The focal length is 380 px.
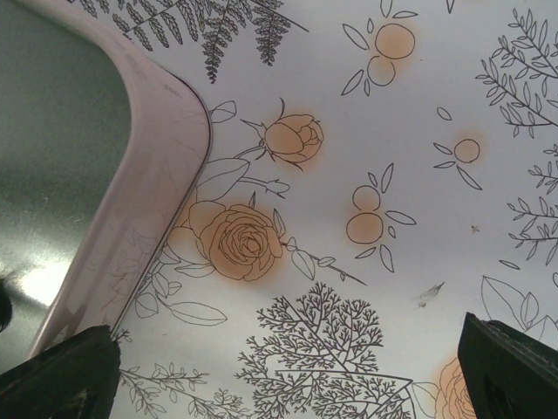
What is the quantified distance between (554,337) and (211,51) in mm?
155

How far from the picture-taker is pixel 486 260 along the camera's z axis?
12.7 centimetres

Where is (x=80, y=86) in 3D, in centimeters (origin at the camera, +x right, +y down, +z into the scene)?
(-6.5, -4.0, 12.3)

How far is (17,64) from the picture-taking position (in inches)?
4.86

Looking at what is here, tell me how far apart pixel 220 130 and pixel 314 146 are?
1.26 inches

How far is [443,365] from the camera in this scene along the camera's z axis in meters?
0.133

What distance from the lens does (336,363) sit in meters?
0.135

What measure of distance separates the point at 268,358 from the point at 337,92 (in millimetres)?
96

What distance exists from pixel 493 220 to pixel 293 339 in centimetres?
8.1

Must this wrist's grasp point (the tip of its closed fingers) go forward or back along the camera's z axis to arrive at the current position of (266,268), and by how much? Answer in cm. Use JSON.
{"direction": "forward", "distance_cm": 3.7}

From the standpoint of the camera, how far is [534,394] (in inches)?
2.75

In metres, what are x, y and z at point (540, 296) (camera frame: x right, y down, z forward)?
(0.092, 0.030, 0.128)

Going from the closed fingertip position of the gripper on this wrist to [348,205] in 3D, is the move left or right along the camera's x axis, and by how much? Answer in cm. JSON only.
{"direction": "right", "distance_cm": 1.9}

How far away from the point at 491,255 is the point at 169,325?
11.6 cm

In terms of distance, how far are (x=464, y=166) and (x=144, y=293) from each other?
4.70 inches

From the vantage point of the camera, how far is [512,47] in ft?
0.386

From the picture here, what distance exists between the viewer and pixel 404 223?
127 millimetres

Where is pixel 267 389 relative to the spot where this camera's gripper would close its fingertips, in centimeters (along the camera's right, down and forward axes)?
(-0.9, 3.2, 4.3)

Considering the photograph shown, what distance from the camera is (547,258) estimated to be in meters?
0.126

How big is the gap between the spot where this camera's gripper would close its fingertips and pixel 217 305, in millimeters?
47

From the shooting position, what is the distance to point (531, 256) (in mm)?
126

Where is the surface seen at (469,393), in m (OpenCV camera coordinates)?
(0.050, 0.048, 0.095)
